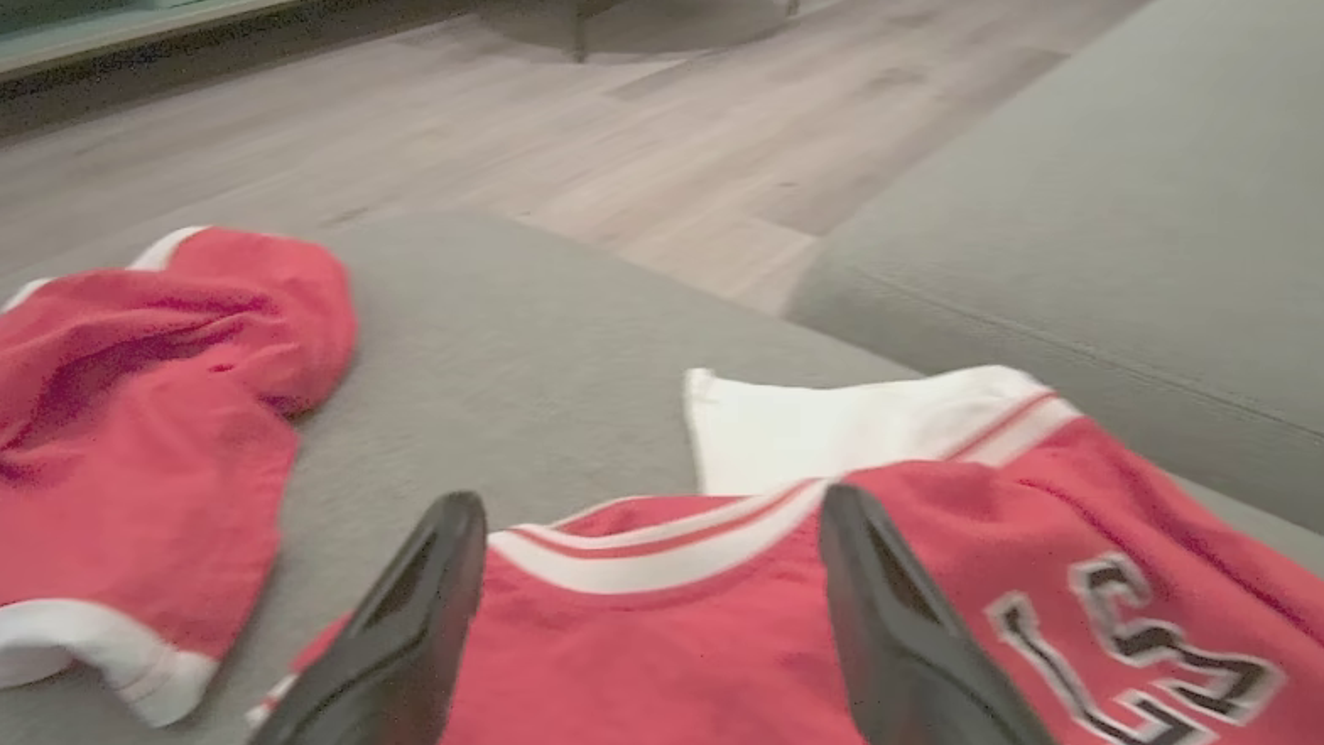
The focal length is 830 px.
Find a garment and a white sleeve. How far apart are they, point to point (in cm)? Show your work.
Garment: pixel (86, 446), depth ≈ 30.1 cm
White sleeve: pixel (777, 435), depth ≈ 32.5 cm
Difference in the image plane ≈ 25.5 cm
Depth difference = 32.5 − 30.1 = 2.4 cm
Total distance = √(difference in the image plane² + depth difference²) = √(25.5² + 2.4²) = 25.6 cm
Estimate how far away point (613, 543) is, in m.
0.241
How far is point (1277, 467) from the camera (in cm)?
40.8
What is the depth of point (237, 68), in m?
2.036
